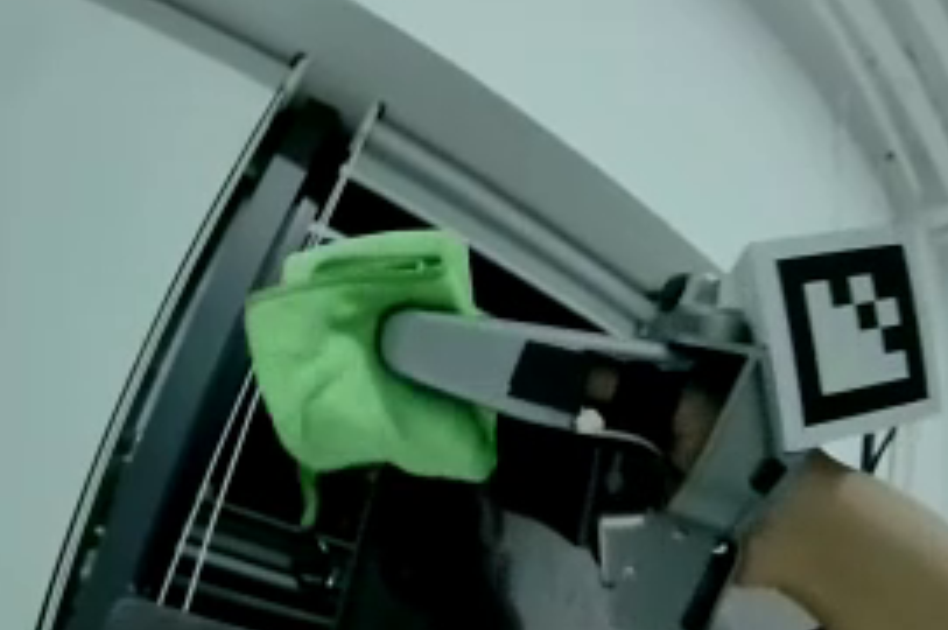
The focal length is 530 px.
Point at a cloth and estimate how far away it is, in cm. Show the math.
Pixel: (341, 365)
Edges: (347, 239), (399, 471)
Apparent size = √((399 - 347)² + (471 - 239)²) = 238 px
Actual size ≈ 9.2 cm
Depth = focal length · actual size / apparent size = 530 · 9.2 / 238 = 20.5 cm
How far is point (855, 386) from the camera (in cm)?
13.2
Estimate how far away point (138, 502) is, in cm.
68.9
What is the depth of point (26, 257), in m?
0.579
